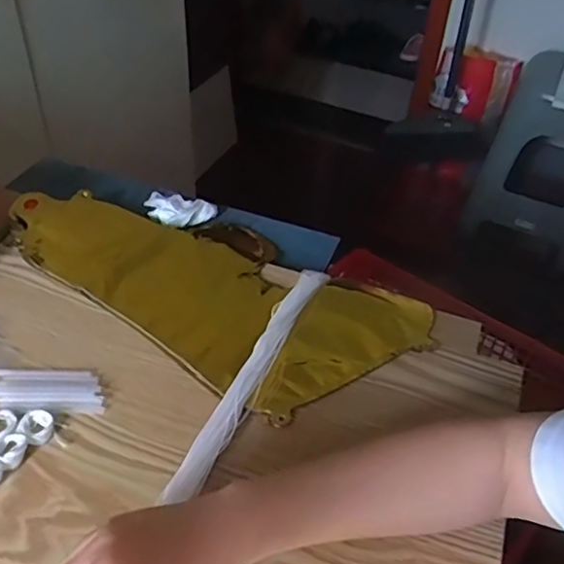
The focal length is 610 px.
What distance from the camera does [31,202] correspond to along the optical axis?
680mm

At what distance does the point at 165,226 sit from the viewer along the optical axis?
678mm

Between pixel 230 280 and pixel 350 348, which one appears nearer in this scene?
pixel 350 348

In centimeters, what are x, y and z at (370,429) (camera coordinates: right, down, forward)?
(7.2, 12.1, 49.5)

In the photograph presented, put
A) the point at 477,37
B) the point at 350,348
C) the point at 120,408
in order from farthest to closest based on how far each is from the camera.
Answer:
the point at 477,37 → the point at 350,348 → the point at 120,408

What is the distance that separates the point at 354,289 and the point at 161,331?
200mm

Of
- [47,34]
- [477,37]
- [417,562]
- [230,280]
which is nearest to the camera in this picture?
[417,562]

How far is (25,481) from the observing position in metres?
0.44

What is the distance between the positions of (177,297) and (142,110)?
1.27 m

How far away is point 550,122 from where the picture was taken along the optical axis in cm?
204.0

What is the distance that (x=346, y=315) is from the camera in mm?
580

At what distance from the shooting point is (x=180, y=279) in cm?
60.1

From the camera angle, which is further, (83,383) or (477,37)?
(477,37)

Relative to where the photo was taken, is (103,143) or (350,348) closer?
(350,348)

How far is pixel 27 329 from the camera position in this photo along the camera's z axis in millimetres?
554

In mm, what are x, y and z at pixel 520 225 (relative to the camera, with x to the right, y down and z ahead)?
(857, -204, 2179)

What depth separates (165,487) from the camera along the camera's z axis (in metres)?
0.44

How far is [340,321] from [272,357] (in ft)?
0.30

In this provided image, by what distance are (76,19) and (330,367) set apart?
1321 mm

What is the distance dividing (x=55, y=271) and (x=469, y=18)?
213.3cm

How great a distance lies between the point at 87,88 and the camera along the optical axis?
1.66 meters

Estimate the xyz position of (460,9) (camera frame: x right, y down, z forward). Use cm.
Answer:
(62.4, -95.4, 214.1)

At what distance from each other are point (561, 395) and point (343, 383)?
1.974ft
